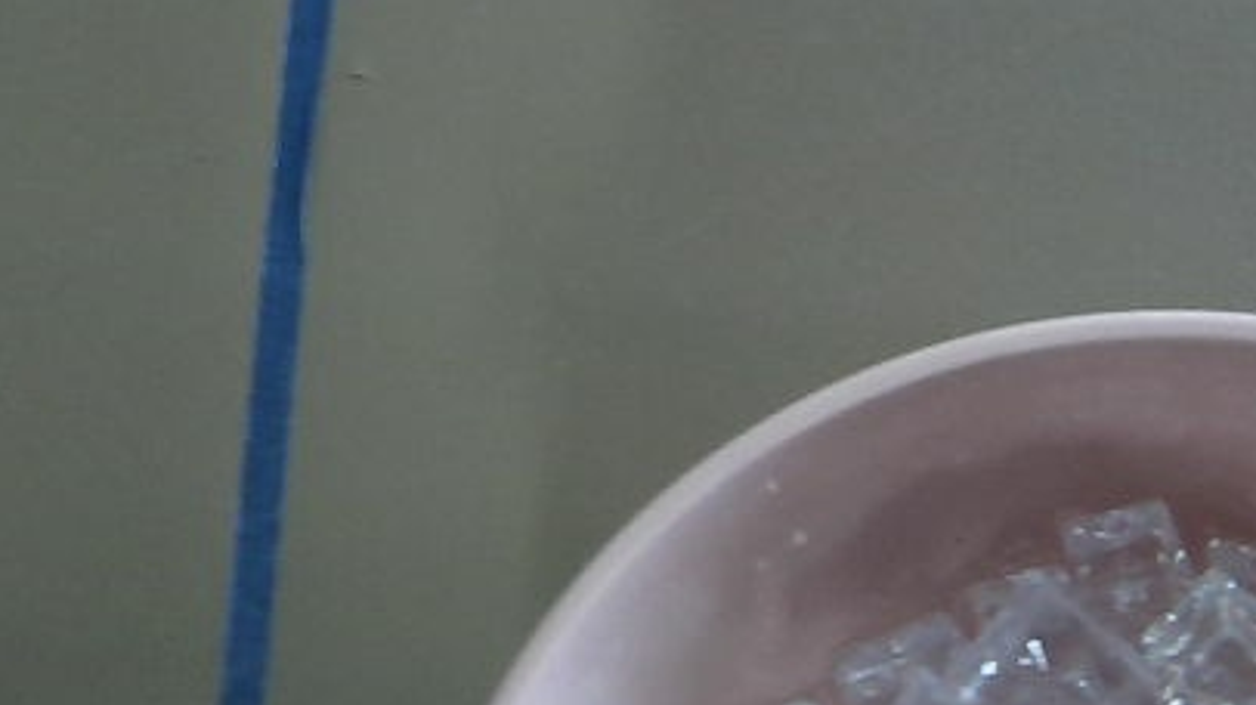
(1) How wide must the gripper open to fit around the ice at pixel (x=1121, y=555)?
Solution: approximately 1.8 centimeters
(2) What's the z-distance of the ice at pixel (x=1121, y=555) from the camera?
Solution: approximately 24.2 centimeters
